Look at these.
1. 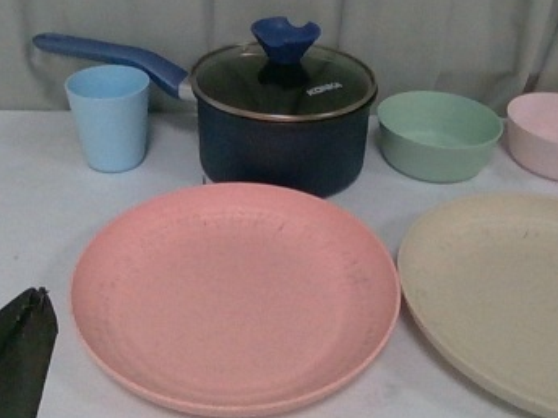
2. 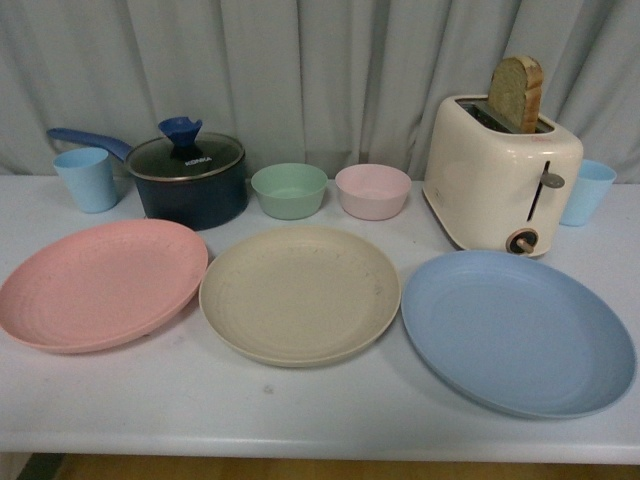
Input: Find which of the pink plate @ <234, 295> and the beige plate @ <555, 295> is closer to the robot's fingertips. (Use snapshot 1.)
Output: the pink plate
